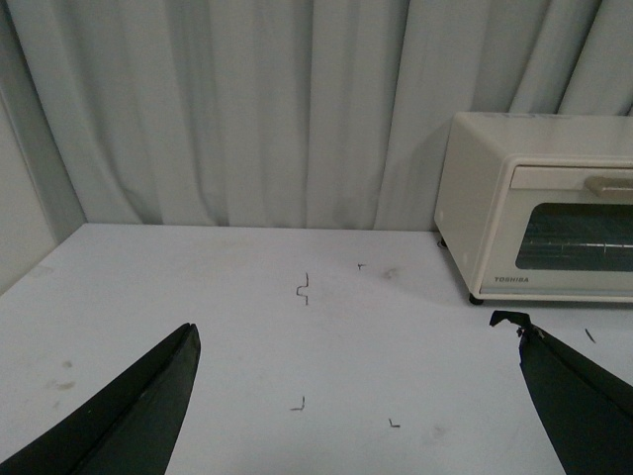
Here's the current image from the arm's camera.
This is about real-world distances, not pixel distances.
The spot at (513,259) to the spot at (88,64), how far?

approx. 59.7 cm

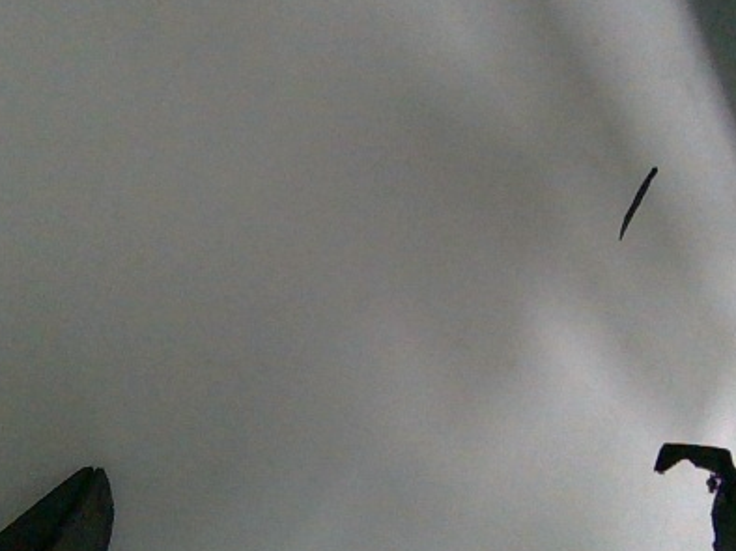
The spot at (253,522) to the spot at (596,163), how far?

approx. 10.8 cm

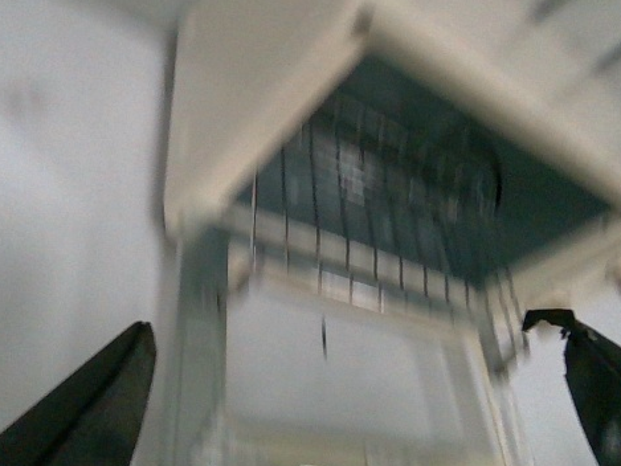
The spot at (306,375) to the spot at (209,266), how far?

approx. 10.4 cm

